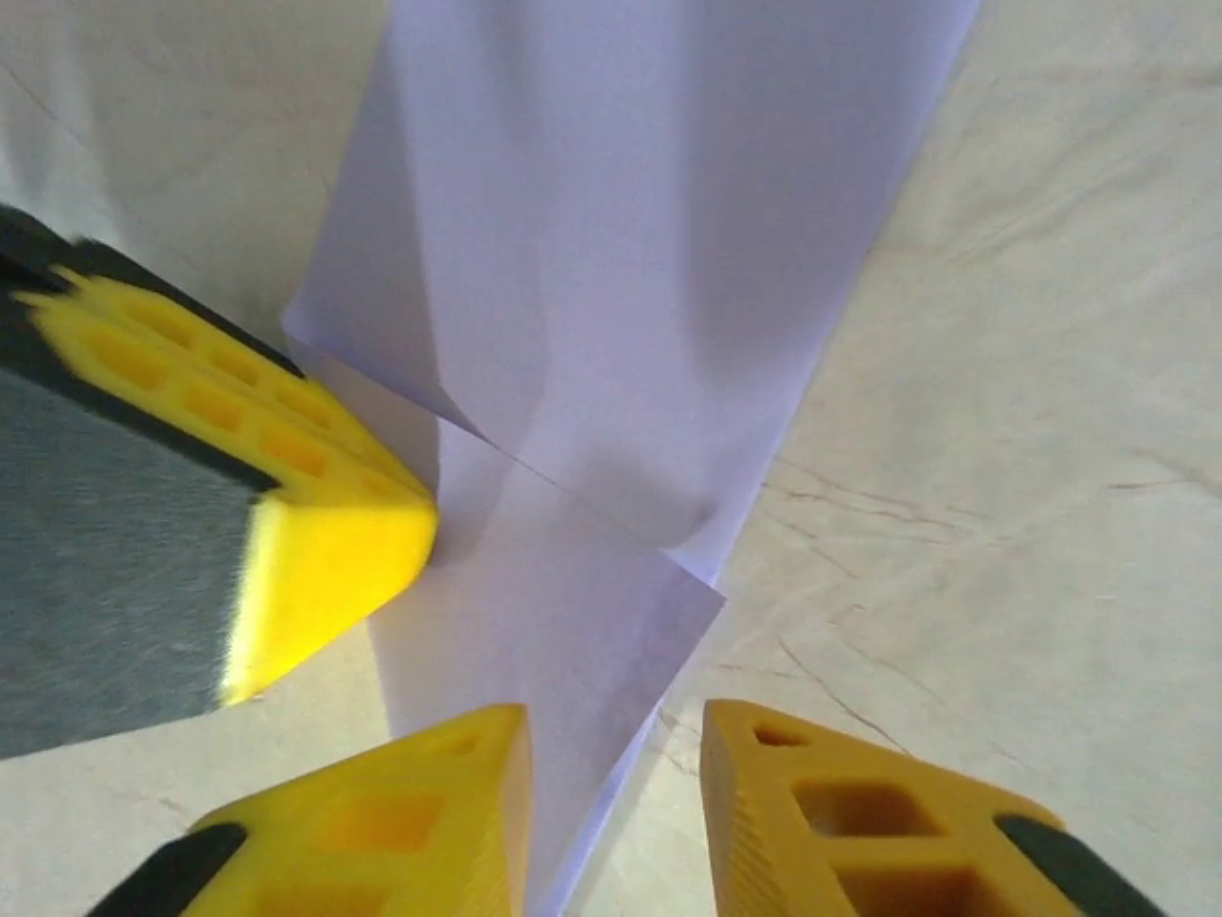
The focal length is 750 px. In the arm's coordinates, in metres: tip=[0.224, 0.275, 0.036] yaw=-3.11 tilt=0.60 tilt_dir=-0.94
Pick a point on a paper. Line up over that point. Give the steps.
Paper: at (631, 251)
Going straight down, the gripper lands at: (673, 690)
Offset right in the image: about -0.005 m
Offset up in the image: about 0.068 m
Image right, in the arm's axes = (cos(yaw), sin(yaw)) = (cos(-3.11), sin(-3.11)) = (-1.000, -0.032)
Image up, in the arm's axes = (-sin(yaw), cos(yaw)) = (0.032, -1.000)
Move = offset right * image right + offset up * image up = -0.005 * (-1.000, -0.032) + 0.068 * (0.032, -1.000) = (0.007, -0.068) m
Target = tip + move = (0.224, 0.275) + (0.007, -0.068) = (0.231, 0.207) m
Distance to move = sqrt(0.007^2 + (-0.068)^2) = 0.068 m
Lined up already (within 0.02 m)? 0.068 >= 0.02, so no
